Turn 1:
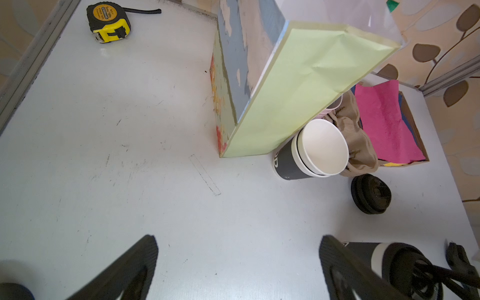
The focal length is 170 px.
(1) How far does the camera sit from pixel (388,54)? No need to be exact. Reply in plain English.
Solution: The depth is 14 cm.
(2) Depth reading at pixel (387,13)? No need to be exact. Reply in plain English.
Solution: Looks like 14 cm.
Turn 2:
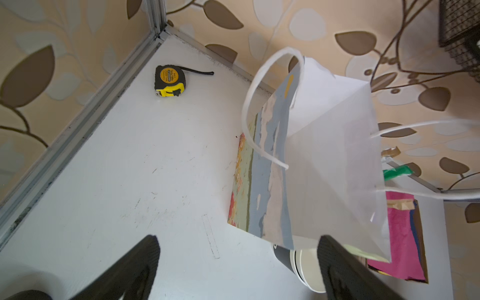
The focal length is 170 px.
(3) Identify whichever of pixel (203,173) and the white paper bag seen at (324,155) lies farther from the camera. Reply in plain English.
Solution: Pixel (203,173) is more distant.
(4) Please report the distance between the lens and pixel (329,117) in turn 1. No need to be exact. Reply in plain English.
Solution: Its depth is about 39 cm.
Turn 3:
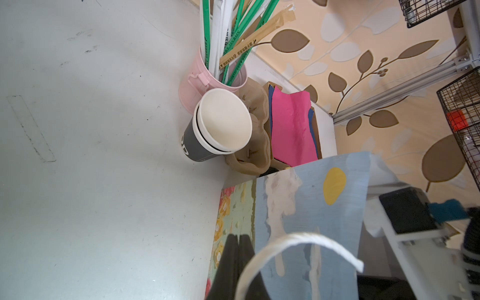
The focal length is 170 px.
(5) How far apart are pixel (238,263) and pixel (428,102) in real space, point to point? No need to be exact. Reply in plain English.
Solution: Around 82 cm, point to point.
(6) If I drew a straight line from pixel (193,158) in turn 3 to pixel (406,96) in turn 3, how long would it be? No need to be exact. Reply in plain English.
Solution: About 79 cm, straight-line.
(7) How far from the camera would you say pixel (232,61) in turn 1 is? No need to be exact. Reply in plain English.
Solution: I'd estimate 21 cm.
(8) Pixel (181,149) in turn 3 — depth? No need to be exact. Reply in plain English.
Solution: 31 cm, roughly.
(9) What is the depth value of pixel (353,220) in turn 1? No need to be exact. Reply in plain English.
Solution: Roughly 38 cm from the viewpoint.
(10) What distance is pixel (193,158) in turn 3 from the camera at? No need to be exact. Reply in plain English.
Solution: It's about 30 cm away.
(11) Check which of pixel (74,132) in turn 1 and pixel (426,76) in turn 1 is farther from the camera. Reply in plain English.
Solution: Pixel (426,76) in turn 1 sits farther back.
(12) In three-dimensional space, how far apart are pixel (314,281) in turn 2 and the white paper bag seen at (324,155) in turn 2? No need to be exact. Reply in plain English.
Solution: Straight line: 20 cm.
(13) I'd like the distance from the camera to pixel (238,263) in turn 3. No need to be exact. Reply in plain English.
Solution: 7 cm.
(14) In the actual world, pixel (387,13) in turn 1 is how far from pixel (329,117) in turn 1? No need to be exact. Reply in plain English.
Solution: Around 26 cm, point to point.
